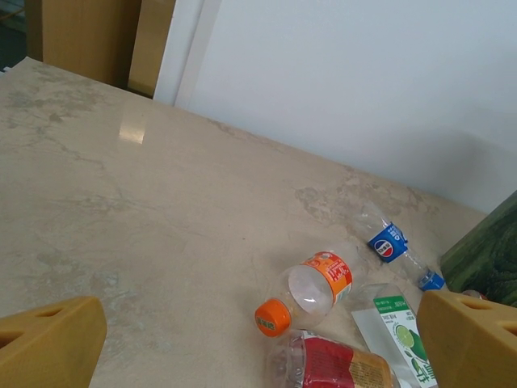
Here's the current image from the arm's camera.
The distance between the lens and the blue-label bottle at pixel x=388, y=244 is 454 millimeters.
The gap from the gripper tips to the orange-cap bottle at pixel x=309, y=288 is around 236 millimeters.
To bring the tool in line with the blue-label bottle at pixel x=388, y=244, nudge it right.
